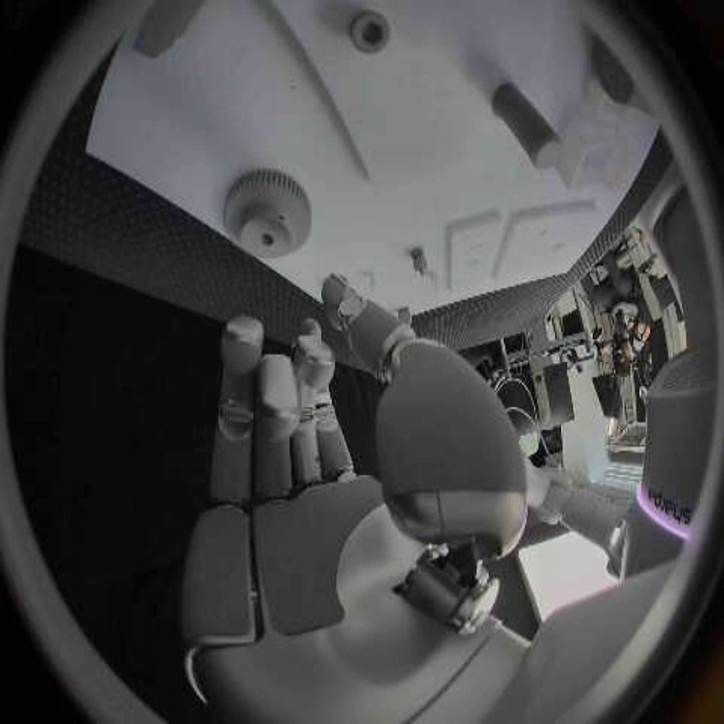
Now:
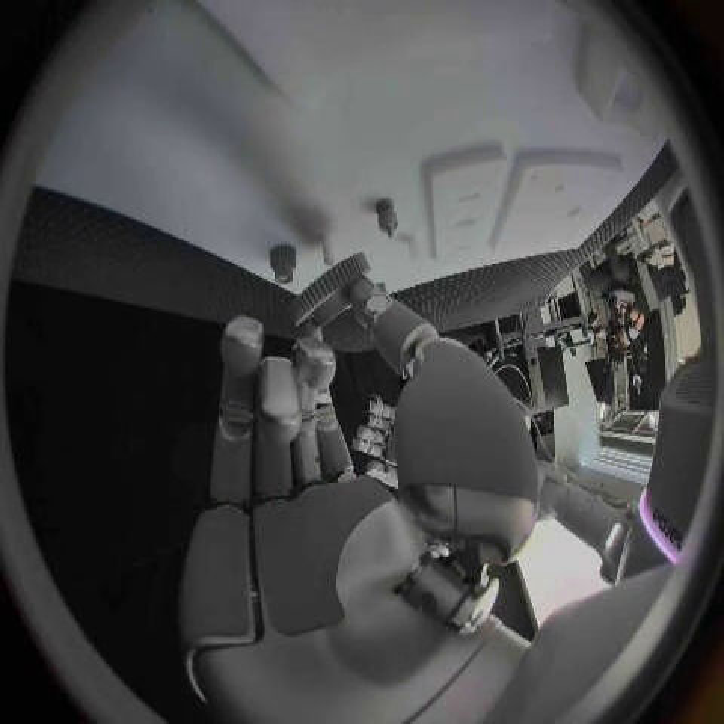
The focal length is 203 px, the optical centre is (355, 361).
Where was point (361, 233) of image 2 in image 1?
[400, 271]
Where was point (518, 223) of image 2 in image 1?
[513, 260]
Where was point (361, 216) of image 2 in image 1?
[401, 260]
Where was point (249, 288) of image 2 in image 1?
[301, 308]
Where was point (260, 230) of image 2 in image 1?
[327, 264]
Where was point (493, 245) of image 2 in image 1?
[495, 276]
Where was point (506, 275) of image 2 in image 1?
[507, 299]
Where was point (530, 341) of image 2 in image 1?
[535, 359]
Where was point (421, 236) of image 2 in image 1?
[441, 272]
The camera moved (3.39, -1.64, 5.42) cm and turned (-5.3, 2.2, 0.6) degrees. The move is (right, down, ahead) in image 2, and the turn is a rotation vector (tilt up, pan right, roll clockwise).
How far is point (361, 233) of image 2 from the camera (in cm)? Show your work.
Same point in image 1: (400, 271)
Lens distortion: too large to triangulate
Depth ~ 15.4 cm
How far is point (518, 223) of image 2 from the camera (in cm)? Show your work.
Same point in image 1: (513, 260)
Lens distortion: too large to triangulate
Depth ~ 13.8 cm
